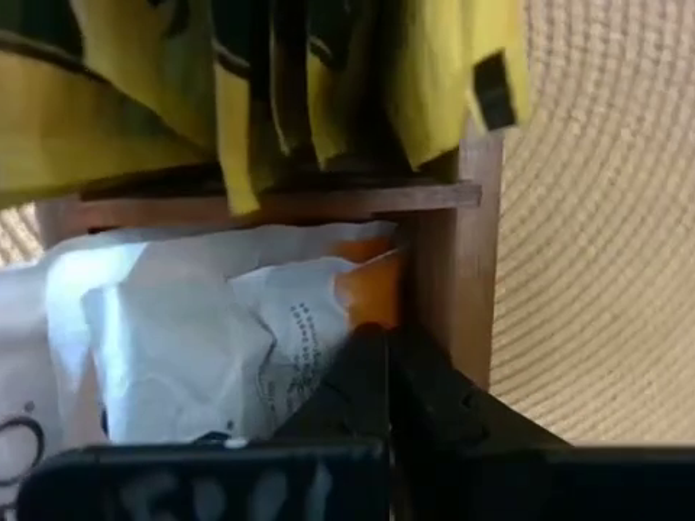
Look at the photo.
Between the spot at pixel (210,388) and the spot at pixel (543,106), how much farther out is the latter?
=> approx. 2.2 in
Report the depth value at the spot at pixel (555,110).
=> approx. 5.1 in
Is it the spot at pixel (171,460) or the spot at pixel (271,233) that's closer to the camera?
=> the spot at pixel (171,460)
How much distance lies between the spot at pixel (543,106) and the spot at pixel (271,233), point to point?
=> approx. 3.5 in
